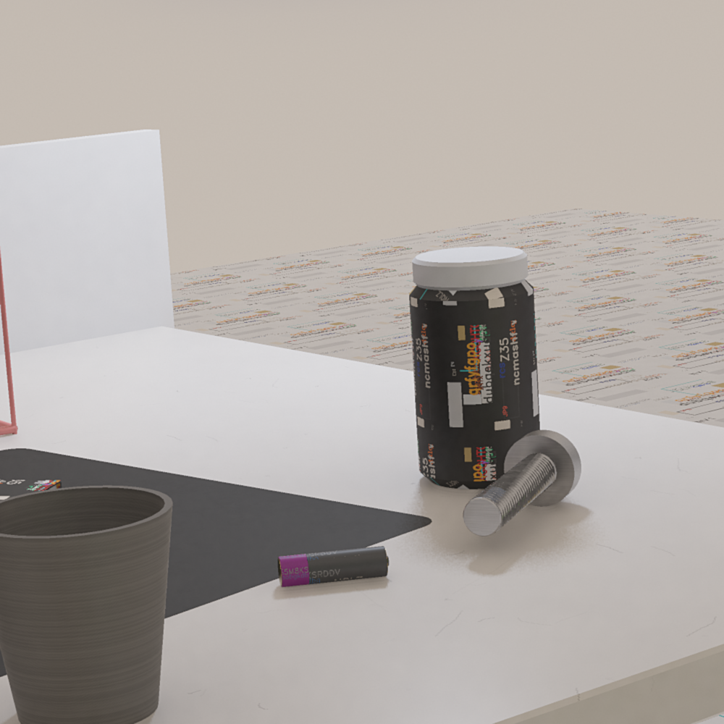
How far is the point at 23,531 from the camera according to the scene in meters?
0.856

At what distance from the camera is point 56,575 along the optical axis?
79.5 centimetres

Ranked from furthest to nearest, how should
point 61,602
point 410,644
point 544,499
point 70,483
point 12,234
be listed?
point 12,234 → point 70,483 → point 544,499 → point 410,644 → point 61,602

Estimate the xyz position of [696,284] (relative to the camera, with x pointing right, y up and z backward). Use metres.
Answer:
(0.877, 0.204, -5.608)

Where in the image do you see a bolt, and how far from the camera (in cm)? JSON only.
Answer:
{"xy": [525, 481], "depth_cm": 106.3}

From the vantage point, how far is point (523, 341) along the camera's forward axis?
1.143 meters

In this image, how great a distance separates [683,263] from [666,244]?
0.411 metres

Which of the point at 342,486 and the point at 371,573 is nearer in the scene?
the point at 371,573

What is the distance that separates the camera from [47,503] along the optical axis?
0.862 m

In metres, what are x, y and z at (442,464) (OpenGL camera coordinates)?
(0.043, -0.055, -1.152)

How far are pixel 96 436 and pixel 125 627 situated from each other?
54.0 cm

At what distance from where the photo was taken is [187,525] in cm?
111.3

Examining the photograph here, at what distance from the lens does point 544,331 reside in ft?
16.590

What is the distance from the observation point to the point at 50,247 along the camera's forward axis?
1674 mm

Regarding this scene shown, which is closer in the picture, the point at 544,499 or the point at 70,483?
the point at 544,499

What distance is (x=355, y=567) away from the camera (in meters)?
0.991

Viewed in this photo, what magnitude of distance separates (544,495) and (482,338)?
0.296 ft

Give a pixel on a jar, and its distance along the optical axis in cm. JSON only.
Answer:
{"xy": [472, 362], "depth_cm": 113.4}

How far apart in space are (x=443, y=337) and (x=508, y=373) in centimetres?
4.0
